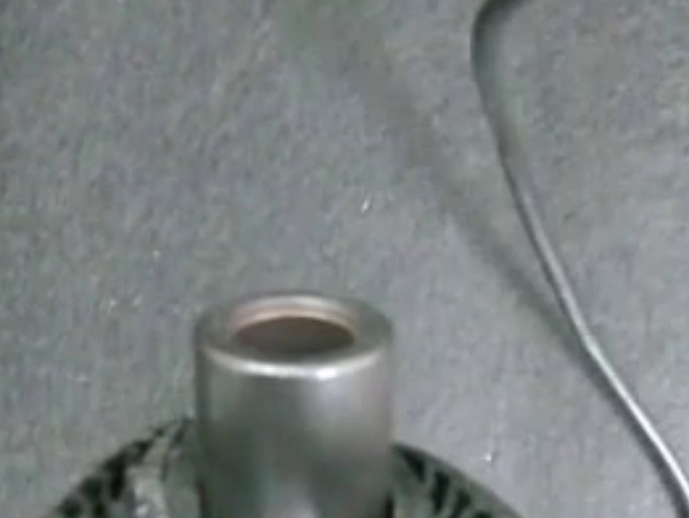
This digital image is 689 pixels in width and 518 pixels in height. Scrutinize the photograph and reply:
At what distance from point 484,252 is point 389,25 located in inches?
1.99

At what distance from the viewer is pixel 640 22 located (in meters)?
0.248

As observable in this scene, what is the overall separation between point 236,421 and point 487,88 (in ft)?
0.496

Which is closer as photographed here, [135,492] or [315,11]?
[135,492]

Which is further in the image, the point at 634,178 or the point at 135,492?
the point at 634,178

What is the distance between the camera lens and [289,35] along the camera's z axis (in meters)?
0.241

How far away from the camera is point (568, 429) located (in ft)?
0.839

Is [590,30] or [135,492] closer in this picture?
[135,492]

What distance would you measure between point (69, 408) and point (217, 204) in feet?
0.170

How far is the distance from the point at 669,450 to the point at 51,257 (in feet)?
0.446

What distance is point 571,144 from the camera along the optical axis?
249mm

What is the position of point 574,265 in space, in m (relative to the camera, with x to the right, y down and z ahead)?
(0.048, 0.001, 0.252)

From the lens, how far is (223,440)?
111 millimetres

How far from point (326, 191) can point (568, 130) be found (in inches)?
2.03

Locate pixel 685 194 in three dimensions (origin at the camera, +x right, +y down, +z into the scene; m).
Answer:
(0.071, -0.013, 0.253)

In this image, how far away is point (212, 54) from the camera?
24.0cm

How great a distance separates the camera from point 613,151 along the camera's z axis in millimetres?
250

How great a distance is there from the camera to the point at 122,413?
0.808 feet

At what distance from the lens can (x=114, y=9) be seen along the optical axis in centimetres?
23.6

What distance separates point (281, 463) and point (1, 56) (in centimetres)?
15.3

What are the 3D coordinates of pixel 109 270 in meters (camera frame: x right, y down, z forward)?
(-0.048, 0.002, 0.243)
